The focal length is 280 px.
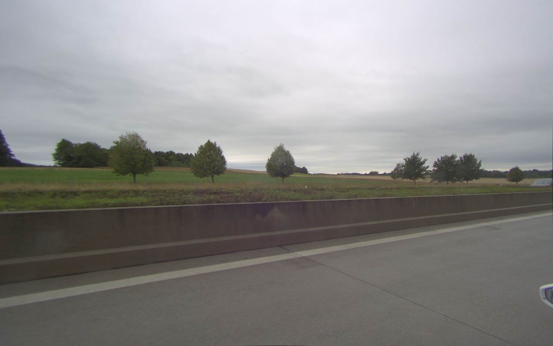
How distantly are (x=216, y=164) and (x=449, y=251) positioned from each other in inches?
1353

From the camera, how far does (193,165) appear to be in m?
38.1

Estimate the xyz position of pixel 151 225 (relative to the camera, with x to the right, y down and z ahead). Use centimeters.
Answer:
(-218, 82, 485)

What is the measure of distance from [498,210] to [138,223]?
13451mm

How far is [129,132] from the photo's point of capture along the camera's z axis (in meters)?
34.4

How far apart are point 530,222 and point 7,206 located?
13914mm

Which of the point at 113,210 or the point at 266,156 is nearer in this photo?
the point at 113,210

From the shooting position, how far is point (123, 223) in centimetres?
458

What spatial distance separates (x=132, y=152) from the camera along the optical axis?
3376 centimetres

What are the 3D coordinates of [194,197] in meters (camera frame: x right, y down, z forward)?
(-1.78, 0.44, 6.01)

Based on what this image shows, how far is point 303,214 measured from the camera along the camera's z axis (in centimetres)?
655

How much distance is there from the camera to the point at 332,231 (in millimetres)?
6862

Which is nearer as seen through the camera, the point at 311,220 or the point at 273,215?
the point at 273,215

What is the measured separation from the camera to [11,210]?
403 cm

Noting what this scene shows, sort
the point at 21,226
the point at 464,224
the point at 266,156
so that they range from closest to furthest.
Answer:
the point at 21,226 < the point at 464,224 < the point at 266,156

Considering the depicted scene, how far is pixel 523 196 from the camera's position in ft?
45.1

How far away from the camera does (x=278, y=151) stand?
142ft

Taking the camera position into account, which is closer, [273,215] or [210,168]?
[273,215]

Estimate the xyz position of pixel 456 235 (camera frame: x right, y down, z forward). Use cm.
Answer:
(459, 149, 729)

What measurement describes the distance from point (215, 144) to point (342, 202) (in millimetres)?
33593

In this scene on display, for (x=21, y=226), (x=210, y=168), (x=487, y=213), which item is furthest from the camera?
(x=210, y=168)

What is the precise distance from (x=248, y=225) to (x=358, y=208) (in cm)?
323

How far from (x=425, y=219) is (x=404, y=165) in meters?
60.2
